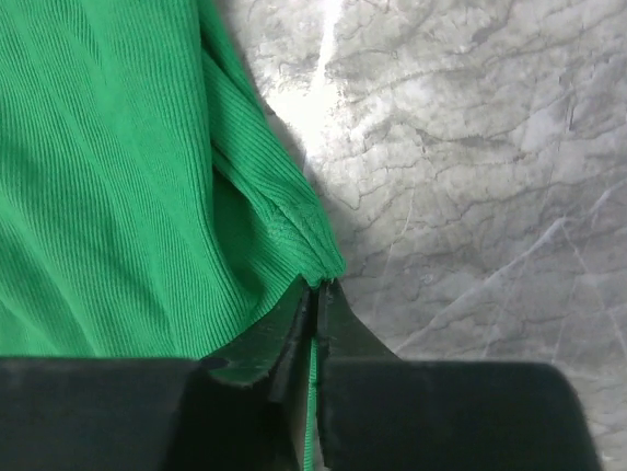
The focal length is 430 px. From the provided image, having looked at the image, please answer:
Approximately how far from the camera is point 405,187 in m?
0.140

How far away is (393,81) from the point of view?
0.436ft

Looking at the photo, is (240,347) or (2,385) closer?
(2,385)

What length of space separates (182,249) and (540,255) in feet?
0.389

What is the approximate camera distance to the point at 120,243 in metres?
0.158

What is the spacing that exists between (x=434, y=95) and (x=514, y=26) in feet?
0.094

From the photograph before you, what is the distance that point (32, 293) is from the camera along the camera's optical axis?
0.552 ft

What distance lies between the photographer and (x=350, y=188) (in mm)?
145

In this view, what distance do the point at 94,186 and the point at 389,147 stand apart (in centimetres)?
10.5

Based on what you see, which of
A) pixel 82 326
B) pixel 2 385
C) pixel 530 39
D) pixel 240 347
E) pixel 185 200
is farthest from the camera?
pixel 82 326

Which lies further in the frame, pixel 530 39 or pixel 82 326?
pixel 82 326

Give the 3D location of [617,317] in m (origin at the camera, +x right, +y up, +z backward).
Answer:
(0.097, -0.026, -0.133)

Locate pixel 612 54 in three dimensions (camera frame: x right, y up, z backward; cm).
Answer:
(8.4, 5.1, -11.5)

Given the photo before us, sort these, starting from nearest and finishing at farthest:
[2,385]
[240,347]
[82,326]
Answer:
[2,385], [240,347], [82,326]

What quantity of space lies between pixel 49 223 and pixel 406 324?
0.132 metres

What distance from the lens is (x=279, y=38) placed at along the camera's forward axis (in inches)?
5.46

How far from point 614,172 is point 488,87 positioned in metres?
0.045

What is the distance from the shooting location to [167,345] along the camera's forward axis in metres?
0.164

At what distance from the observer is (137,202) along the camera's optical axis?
15.2 cm

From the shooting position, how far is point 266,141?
0.461 ft

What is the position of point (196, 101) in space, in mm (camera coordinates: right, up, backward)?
(-36, 41, -132)

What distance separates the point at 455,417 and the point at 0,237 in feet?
0.624

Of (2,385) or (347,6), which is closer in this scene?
(2,385)
